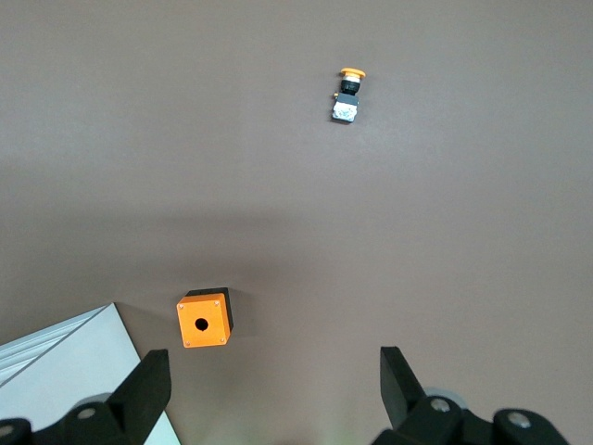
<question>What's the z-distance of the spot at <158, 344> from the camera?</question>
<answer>roughly 650 millimeters</answer>
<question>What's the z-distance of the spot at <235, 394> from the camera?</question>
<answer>roughly 666 millimeters</answer>
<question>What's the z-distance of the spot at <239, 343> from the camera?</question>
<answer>roughly 647 millimeters</answer>
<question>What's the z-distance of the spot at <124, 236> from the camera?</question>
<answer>roughly 618 millimeters</answer>
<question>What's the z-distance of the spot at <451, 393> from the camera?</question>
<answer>roughly 654 millimeters</answer>
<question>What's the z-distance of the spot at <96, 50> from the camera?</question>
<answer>roughly 565 millimeters</answer>
